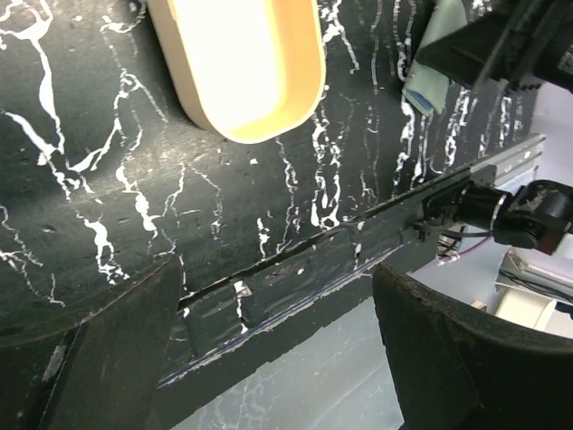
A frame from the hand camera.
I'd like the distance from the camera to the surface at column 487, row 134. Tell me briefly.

Close to 54.9 centimetres.

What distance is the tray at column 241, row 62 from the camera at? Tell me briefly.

25.9 centimetres.

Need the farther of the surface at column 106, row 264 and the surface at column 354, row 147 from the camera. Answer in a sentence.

It would be the surface at column 354, row 147.

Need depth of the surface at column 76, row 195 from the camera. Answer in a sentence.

The depth is 22.2 centimetres.

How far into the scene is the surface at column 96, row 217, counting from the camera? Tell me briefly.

Depth: 23.3 centimetres.

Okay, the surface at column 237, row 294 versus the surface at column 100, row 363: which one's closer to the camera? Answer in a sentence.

The surface at column 100, row 363 is in front.

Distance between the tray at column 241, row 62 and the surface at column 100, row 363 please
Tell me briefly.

Estimated: 23.0 centimetres.

